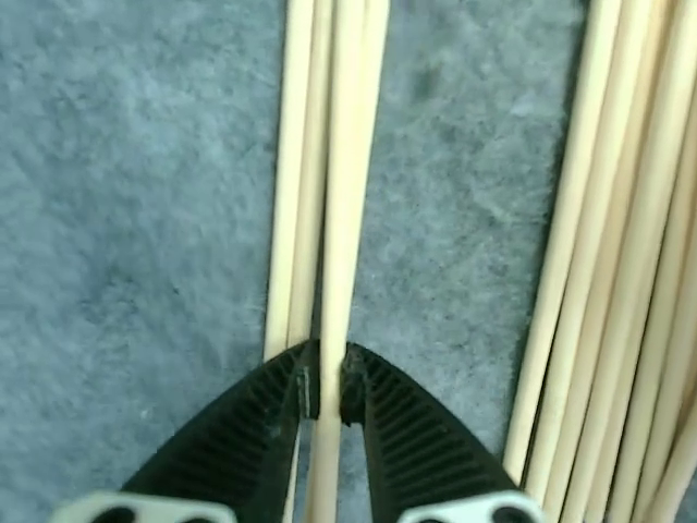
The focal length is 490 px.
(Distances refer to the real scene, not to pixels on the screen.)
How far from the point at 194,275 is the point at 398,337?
0.055 metres

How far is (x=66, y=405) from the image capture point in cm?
13.9

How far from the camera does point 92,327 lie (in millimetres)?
130

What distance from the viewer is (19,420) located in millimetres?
141

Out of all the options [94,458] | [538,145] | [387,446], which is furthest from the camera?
[94,458]

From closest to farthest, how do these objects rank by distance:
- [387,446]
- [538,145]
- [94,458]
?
[387,446], [538,145], [94,458]

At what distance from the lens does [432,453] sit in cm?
8.8

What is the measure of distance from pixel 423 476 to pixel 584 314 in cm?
6.5

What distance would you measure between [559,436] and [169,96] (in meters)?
0.134

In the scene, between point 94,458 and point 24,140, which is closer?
point 24,140

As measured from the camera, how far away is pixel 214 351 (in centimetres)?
13.2

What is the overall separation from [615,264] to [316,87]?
8.0 cm

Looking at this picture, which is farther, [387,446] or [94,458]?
[94,458]

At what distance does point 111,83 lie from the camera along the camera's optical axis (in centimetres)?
10.8

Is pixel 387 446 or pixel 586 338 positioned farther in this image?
pixel 586 338

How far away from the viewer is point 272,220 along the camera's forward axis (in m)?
0.119

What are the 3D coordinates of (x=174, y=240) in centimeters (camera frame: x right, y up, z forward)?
(-4.6, 0.5, 12.1)

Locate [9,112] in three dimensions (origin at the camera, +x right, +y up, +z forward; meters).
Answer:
(-0.080, 0.034, 0.111)

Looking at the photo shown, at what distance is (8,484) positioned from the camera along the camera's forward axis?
0.151 m

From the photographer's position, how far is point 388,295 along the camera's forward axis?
126mm

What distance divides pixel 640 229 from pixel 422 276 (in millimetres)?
51

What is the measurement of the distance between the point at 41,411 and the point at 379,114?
4.93 inches

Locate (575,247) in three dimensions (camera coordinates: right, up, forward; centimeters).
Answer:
(5.1, 0.3, 11.7)
